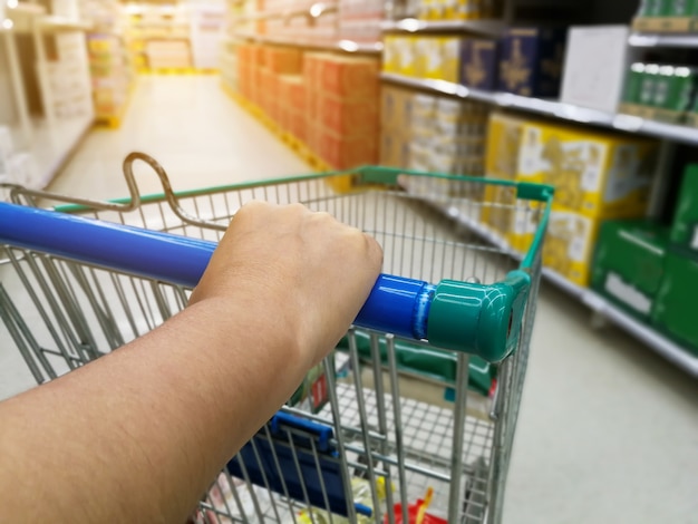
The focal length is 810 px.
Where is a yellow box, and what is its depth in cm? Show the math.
Location: (589, 167)
Opposite edges: (520, 148), (649, 185)
Size in the image = √((649 - 520)² + (185 - 148)²) = 134 px
Physical size ≈ 36.1 cm
Distance = focal length · physical size / size in the image = 810 · 36.1 / 134 = 218.2 cm
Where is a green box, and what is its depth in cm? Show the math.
Location: (630, 263)
Opposite edges: (629, 311), (632, 220)
Size in the image = √((632 - 629)² + (311 - 220)²) = 91 px
Physical size ≈ 23.6 cm
Distance = focal length · physical size / size in the image = 810 · 23.6 / 91 = 210.1 cm
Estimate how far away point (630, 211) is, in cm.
219.4
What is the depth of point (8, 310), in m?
1.217
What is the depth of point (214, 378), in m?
0.921
